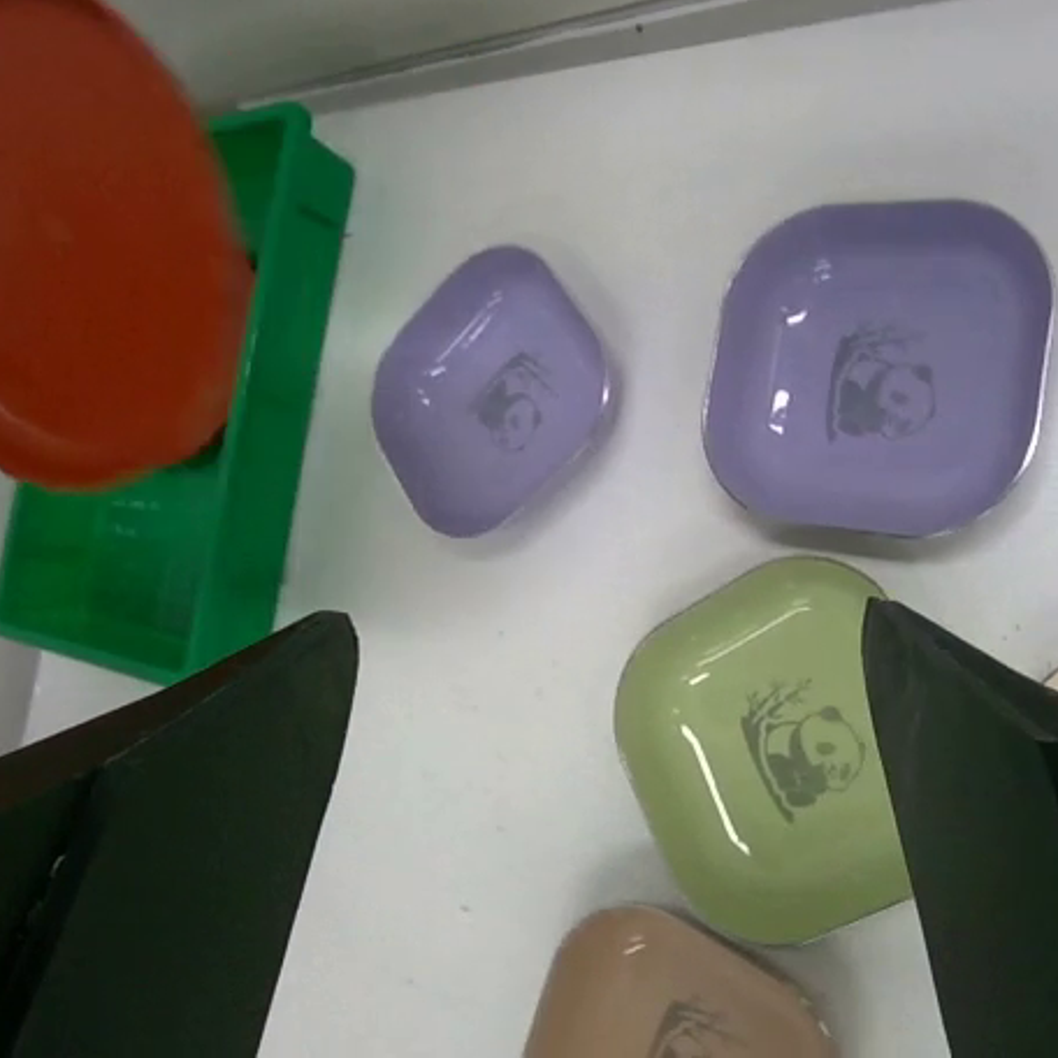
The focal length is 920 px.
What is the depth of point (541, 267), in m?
0.48
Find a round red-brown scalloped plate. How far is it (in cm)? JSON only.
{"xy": [66, 235], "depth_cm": 31.9}
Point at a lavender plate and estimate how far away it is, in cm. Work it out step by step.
Pixel: (880, 363)
Edges: (718, 344), (1043, 382)
Size in the image = sqrt((1043 - 718)**2 + (382 - 344)**2) = 327 px
True size ~ 14.0 cm
Depth = focal length * true size / size in the image = 920 * 14.0 / 327 = 39.4 cm
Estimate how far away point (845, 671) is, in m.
0.40
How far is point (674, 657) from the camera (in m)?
0.42
